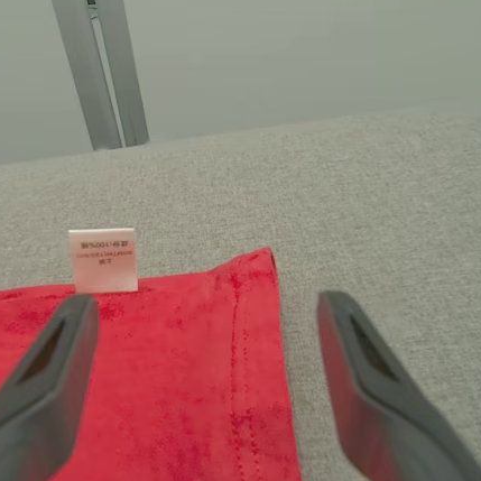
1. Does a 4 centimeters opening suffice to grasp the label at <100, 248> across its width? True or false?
true
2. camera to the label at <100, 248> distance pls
The label at <100, 248> sits about 222 millimeters away.
